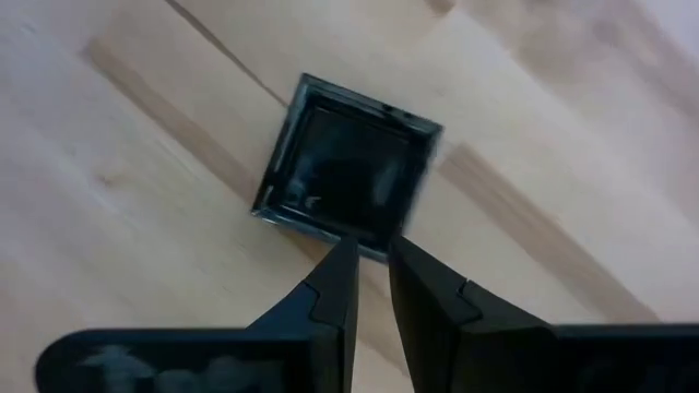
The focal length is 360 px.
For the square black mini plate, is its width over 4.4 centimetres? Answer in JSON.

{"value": true}

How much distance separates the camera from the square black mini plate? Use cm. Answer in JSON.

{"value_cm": 15.1}

